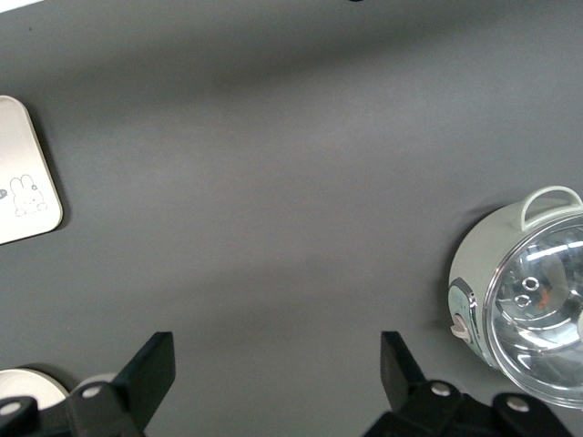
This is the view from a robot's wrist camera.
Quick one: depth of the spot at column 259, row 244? Its depth is about 0.57 metres.
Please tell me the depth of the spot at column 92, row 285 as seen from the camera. Looks like 0.60 metres.
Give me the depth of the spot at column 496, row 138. Looks like 0.51 metres.
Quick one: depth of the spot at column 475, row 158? The spot at column 475, row 158 sits about 0.52 metres away.
